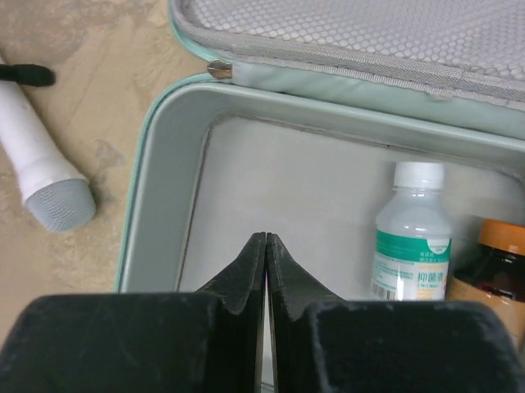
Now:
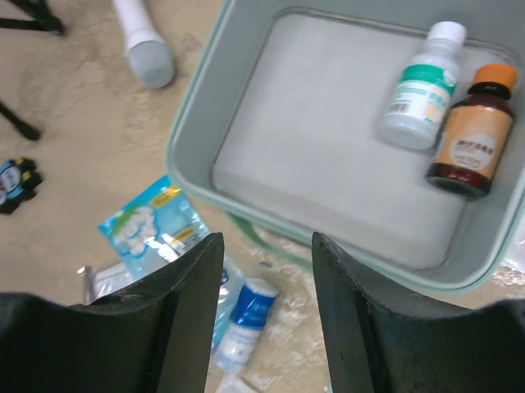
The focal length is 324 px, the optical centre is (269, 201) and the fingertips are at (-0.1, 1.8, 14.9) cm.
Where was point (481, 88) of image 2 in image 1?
[490, 252]
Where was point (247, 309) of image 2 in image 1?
out of view
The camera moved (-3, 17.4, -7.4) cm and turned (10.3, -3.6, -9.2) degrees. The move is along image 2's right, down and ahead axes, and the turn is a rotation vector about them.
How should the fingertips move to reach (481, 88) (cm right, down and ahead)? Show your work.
Same point in image 1: (490, 252)
Lens distortion: small
Corrected for the turn = (490, 252) rotated by (-10.3, 3.6, 9.2) degrees = (518, 359)
Disparity in y = 359 - 88 = 271 px
Pixels from centre = 359 - 201 = 158 px
Depth = (focal length * move down - pixels from centre * move ahead) / disparity = (324 * 17.4 - 158 * (-7.4)) / 271 = (5637.6 - (-1169.2)) / 271 = 6806.8 / 271 = 25.1 cm
Right of the camera: about 16.7 cm
Down from the camera: about -9.0 cm
Offset = (right, down, depth) - fingertips = (16.7, -9.0, 25.1) - (-0.1, 1.8, 14.9) = (16.8, -10.8, 10.2) cm
If I closed now, would that point be between the fingertips? no
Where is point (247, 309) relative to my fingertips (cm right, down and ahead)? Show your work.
Same point in image 1: out of view, so can't triangulate
Estimated depth: about 28.1 cm
Right of the camera = (x - centre x) * depth / focal length = (247 - 269) * 28.1 / 324 = -1.9 cm
Down from the camera = (y - centre y) * depth / focal length = (309 - 201) * 28.1 / 324 = 9.4 cm
Offset = (right, down, depth) - fingertips = (-1.9, 9.4, 28.1) - (-0.1, 1.8, 14.9) = (-1.8, 7.6, 13.2) cm
If I closed now, would that point be between the fingertips? no
